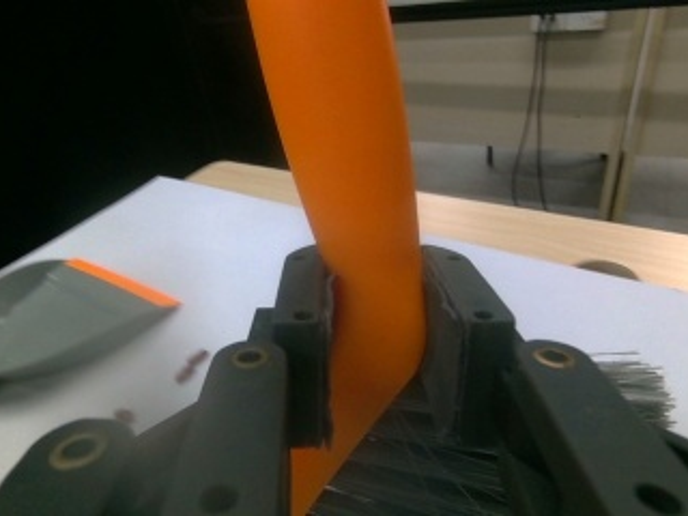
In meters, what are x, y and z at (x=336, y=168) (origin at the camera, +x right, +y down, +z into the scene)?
(-0.001, -0.015, 0.079)

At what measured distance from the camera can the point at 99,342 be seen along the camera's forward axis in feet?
1.157

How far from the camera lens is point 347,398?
3.77 inches

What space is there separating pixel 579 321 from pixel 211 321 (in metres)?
0.272

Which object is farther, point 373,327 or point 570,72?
point 570,72

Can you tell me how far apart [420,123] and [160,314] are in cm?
131.5

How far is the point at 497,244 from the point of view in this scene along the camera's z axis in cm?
42.8

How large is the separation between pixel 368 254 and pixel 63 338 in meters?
0.391

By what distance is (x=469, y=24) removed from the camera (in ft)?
4.229

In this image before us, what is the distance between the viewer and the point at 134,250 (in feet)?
1.602

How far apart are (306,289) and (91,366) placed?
34.1 centimetres

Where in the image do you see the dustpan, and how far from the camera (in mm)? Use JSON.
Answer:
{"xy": [37, 317], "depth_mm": 414}

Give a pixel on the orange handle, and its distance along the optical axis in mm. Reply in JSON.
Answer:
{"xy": [360, 216], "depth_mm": 81}

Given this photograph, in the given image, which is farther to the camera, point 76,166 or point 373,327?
point 76,166

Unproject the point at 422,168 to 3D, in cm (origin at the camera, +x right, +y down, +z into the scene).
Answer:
(32.3, -37.0, 194.7)

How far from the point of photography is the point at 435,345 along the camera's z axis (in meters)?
0.090

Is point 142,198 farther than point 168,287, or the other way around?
point 142,198

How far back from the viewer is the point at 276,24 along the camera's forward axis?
0.074m

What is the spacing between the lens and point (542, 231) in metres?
0.434
